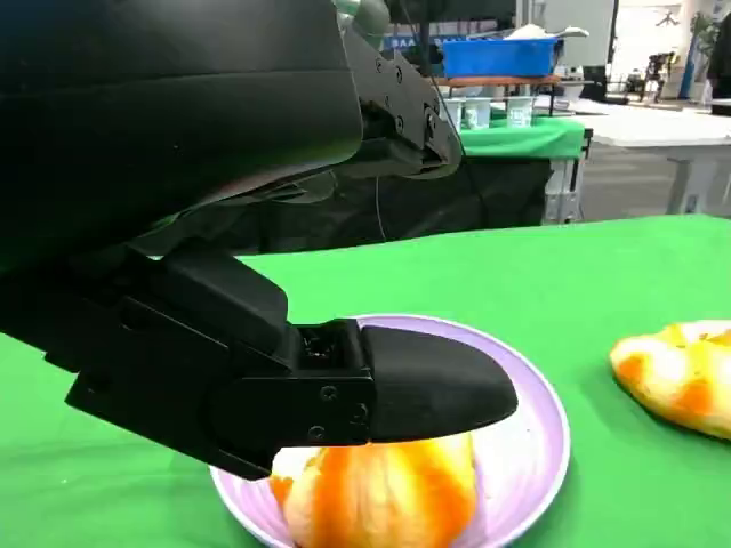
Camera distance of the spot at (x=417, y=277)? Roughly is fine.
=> Approximately 476 millimeters.
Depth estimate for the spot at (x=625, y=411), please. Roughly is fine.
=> Approximately 280 millimeters.
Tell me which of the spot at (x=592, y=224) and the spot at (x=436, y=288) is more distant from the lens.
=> The spot at (x=592, y=224).
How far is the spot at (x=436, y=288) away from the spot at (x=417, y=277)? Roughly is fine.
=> Approximately 32 millimeters.
